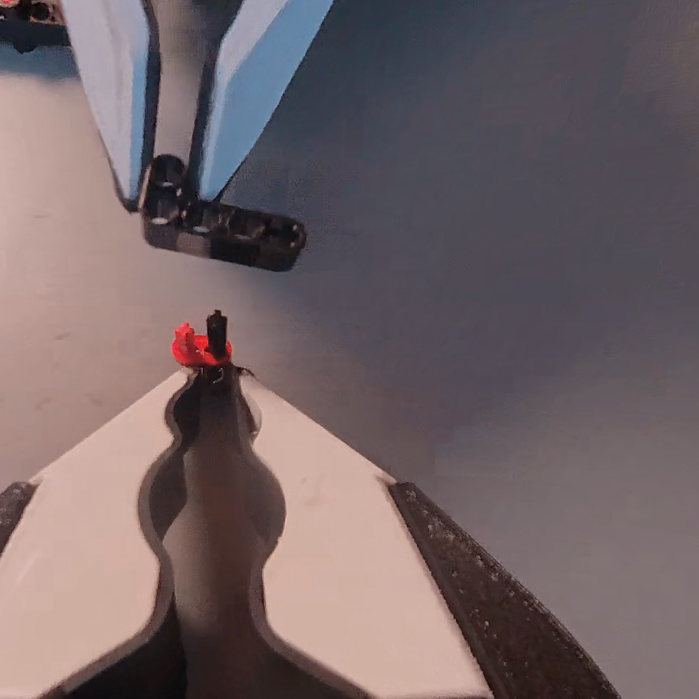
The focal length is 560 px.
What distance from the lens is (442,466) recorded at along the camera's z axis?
0.160m

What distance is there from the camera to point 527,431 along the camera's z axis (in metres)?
0.171

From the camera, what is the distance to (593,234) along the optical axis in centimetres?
20.1

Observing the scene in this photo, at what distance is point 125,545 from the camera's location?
0.246 ft

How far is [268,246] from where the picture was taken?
0.108 metres

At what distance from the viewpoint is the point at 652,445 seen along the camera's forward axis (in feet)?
0.587

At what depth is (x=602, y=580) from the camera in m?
0.160

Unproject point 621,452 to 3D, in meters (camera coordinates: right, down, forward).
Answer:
(0.073, 0.031, 0.176)

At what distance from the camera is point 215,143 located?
0.108 m

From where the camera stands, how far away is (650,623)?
159mm
